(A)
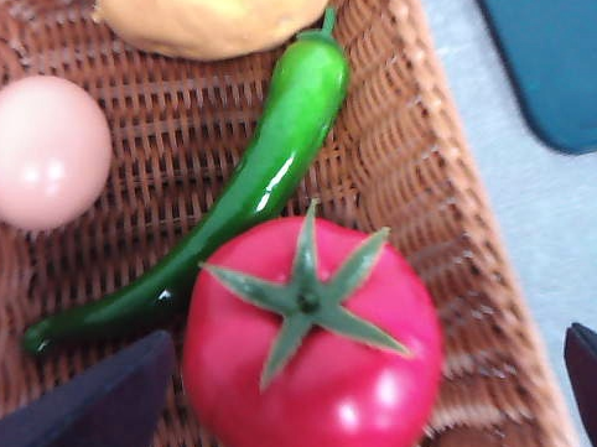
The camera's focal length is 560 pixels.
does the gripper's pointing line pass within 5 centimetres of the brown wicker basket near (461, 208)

yes

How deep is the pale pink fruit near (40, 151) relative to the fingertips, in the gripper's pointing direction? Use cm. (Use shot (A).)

About 7.9 centimetres, forward only.

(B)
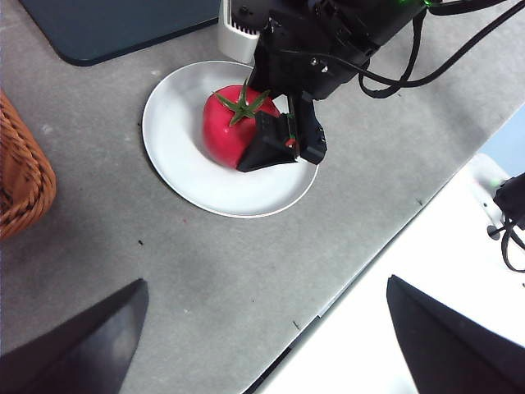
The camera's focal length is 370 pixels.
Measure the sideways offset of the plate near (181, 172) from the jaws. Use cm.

8.5 centimetres to the left, approximately.

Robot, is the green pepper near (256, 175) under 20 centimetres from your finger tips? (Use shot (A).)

yes

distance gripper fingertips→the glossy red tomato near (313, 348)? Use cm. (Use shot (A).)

3.5 centimetres.

